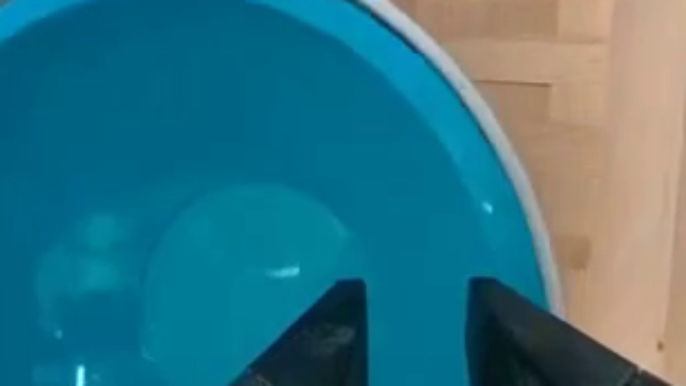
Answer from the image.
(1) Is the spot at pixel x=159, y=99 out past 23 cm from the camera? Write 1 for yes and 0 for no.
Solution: 0
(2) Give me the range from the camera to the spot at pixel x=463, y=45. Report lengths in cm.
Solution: 22.3 cm.
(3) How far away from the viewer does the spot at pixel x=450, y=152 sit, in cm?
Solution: 12.8 cm.
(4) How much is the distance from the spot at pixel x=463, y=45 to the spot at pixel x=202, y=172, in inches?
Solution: 3.5 in.
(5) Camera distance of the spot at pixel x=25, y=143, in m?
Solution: 0.175 m.
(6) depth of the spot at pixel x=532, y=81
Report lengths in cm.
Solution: 21.6 cm.
